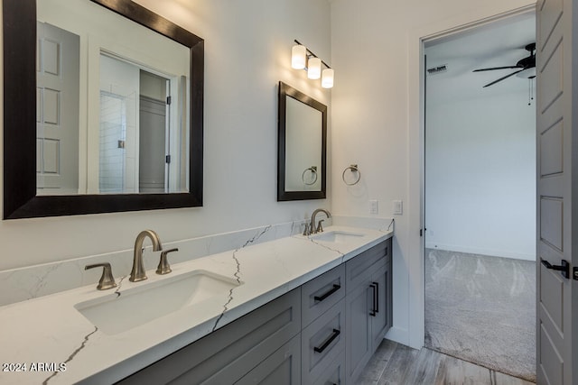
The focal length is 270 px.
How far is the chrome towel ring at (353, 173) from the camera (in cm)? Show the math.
Endpoints: (351, 164), (351, 186)
Physical span: about 19.0 cm
Span in pixels = 186 - 164 = 22 px
Distance = focal length * physical span / span in pixels = 270 * 19.0 / 22 = 233.2 cm
